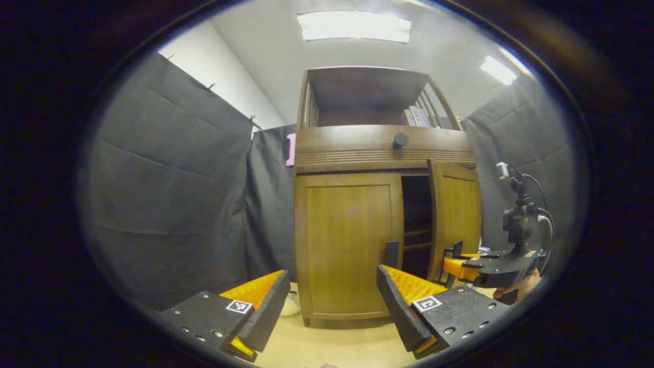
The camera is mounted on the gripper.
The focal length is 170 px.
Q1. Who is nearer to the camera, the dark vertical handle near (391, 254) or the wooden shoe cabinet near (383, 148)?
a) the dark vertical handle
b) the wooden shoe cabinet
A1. a) the dark vertical handle

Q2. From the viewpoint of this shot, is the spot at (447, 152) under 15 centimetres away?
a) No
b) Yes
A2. a) No

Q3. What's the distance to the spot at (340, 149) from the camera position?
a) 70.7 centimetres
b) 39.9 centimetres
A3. b) 39.9 centimetres

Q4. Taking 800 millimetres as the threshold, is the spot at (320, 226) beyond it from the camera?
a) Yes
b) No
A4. b) No

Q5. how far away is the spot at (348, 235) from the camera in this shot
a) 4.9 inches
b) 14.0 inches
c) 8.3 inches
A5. b) 14.0 inches

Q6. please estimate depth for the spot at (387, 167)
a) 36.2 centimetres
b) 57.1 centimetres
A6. a) 36.2 centimetres

